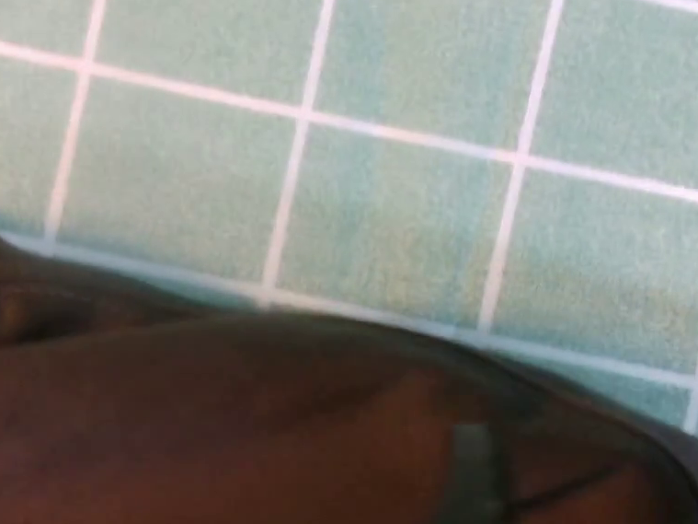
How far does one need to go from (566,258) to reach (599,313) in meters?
0.014

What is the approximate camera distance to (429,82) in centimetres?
18.7

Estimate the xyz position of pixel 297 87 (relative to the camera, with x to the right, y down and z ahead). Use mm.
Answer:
(-11, -39, 187)

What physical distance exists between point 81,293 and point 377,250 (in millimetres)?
65

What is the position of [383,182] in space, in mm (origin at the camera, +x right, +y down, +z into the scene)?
(8, -18, 187)

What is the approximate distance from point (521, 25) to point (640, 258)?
59mm

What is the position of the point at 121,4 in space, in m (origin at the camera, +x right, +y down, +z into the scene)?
(-0.050, -0.057, 0.189)

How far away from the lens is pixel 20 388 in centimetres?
17.9

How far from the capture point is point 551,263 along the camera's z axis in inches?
7.28

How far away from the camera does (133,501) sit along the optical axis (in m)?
0.180

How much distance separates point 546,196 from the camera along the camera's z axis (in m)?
0.186

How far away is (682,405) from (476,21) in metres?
0.098

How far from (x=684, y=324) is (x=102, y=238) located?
131mm

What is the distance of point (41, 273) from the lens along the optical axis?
0.185m

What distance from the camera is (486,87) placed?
0.186m

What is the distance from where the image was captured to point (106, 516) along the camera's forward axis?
18.1 centimetres

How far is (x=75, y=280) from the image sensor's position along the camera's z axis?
0.610ft

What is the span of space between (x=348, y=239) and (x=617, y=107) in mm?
67
